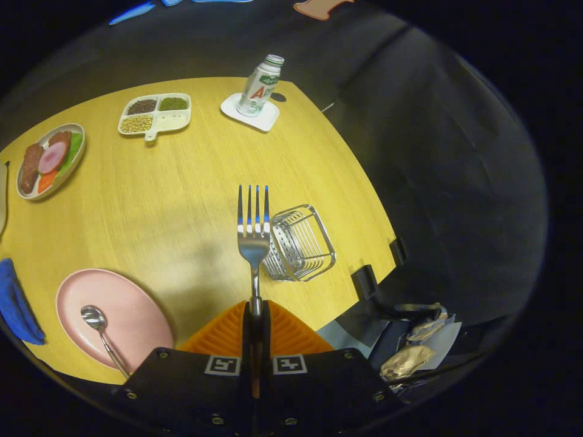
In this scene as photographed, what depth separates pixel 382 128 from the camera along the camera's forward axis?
0.570m

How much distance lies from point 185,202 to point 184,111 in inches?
7.56

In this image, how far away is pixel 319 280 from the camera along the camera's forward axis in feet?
0.964

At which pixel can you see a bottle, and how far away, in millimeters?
(260,86), 264 millimeters

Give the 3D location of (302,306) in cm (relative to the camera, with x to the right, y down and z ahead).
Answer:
(2.1, 14.7, 26.4)

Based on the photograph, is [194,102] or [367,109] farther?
[367,109]

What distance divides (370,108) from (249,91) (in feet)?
1.627

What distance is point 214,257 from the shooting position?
223 millimetres

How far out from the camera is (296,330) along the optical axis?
88 millimetres

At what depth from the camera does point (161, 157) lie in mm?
223

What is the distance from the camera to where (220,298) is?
0.209 metres

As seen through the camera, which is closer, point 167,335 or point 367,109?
point 167,335

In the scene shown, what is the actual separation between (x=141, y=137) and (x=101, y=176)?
3.66 inches

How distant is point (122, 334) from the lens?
12.6cm

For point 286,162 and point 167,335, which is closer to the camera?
point 167,335

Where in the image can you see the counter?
(170, 199)

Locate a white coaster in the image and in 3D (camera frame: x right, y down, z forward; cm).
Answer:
[261, 121], at (-5.0, -21.2, 33.4)

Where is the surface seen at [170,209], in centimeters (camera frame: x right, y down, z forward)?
(-14.7, -1.4, 21.2)

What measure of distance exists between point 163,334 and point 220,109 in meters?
0.418

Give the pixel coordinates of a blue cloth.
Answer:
(12, 301)

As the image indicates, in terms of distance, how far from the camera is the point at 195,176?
24.3 centimetres

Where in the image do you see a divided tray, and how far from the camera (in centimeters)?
[155,114], 22.8 centimeters

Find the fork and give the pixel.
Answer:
(254, 233)
